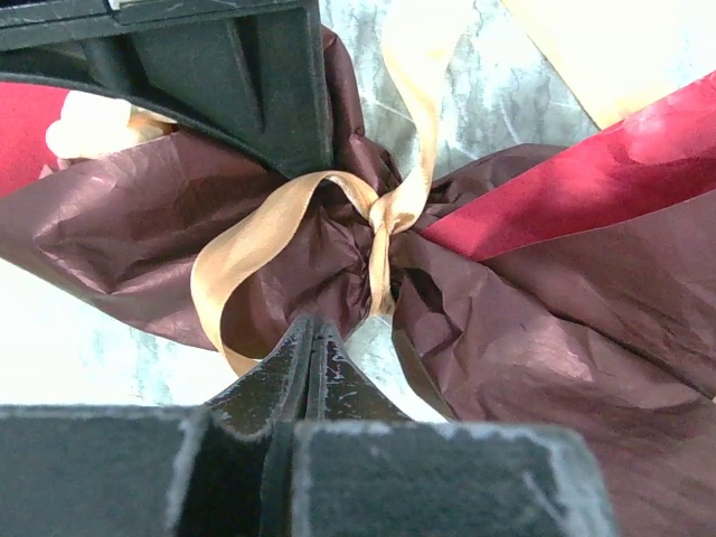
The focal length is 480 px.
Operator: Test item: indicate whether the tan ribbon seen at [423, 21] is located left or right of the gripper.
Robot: I'd say right.
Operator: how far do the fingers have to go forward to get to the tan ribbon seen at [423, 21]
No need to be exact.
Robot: 11 centimeters.
